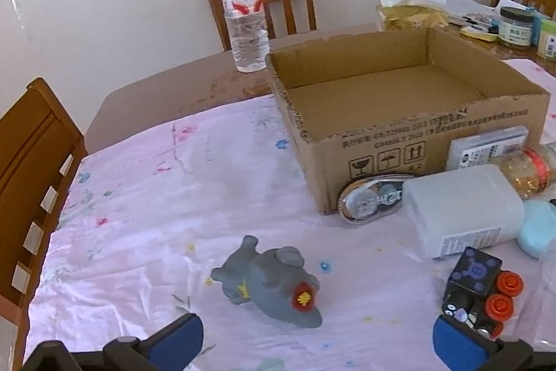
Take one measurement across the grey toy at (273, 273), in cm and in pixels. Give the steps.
True size: about 4.2 cm
Edges: (262, 311), (281, 247)
Size in pixels = sqrt((281 - 262)^2 + (311 - 247)^2) = 67 px
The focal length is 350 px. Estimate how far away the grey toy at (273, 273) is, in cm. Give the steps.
Depth = focal length * true size / size in pixels = 350 * 4.2 / 67 = 21.9 cm
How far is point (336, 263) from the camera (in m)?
0.268
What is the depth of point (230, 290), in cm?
23.8
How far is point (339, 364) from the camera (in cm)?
21.5
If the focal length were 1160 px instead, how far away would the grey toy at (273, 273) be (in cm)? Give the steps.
Depth = focal length * true size / size in pixels = 1160 * 4.2 / 67 = 72.7 cm
